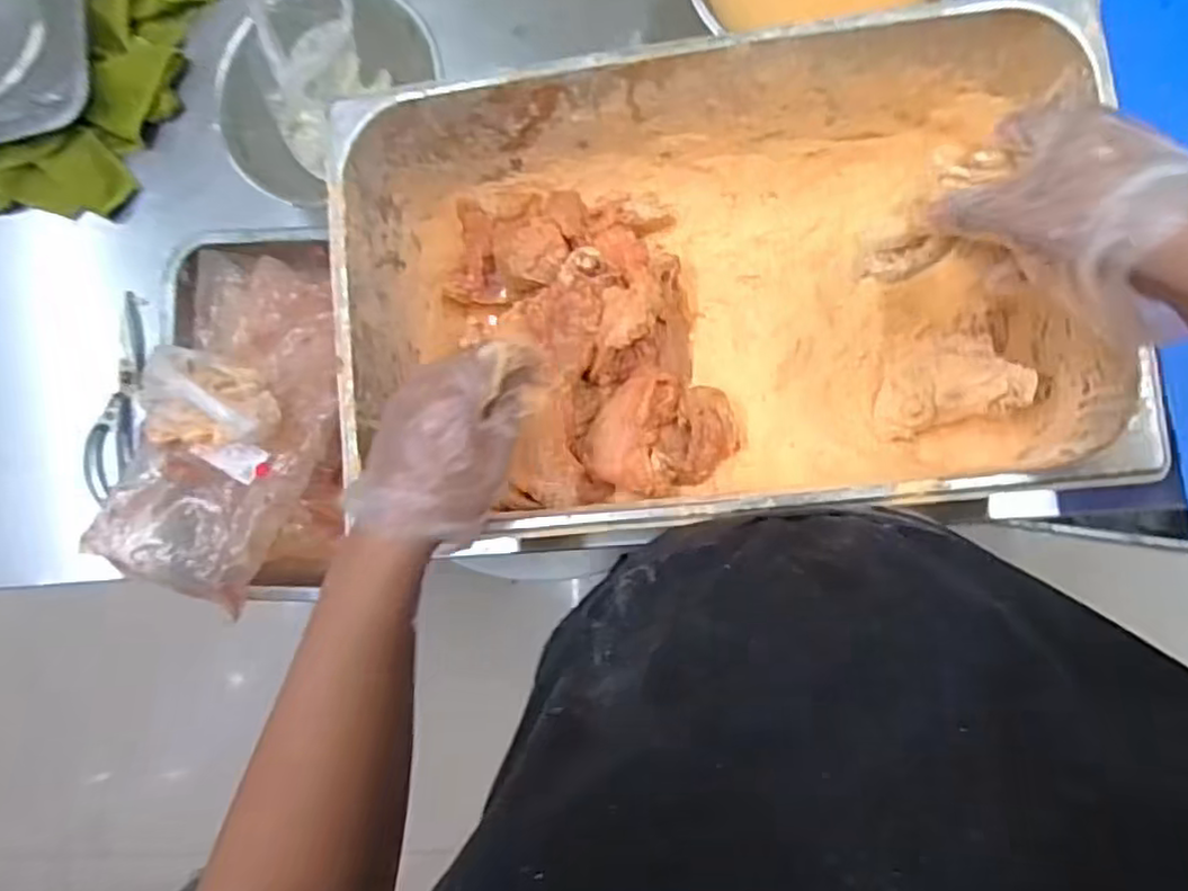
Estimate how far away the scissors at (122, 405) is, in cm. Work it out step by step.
Edge pixels: (138, 297), (97, 505)
Real size across the view: about 19.6 cm
Size in pixels = sqrt((138 - 97)^2 + (505 - 297)^2) = 212 px
Focal length: about 730 px
Depth = focal length * real size / size in pixels = 730 * 19.6 / 212 = 67.5 cm
